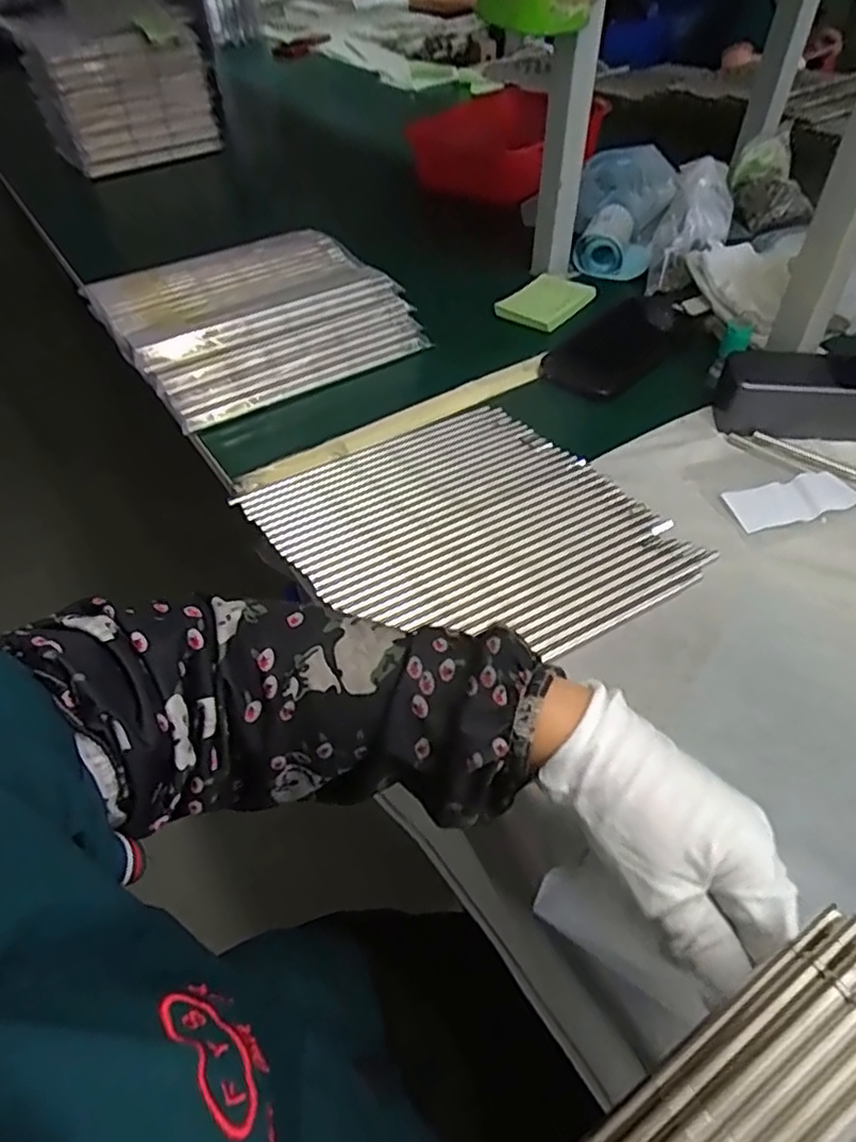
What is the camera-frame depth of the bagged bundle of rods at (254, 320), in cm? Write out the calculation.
Opposite edges: (131, 364), (388, 275)
Physical size across the line of sight ≈ 26.6 cm
Size in the image = √((388 − 131)² + (364 − 275)²) = 272 px
Focal length ≈ 680 px
Distance = focal length × physical size / size in the image = 680 × 26.6 / 272 = 66.5 cm
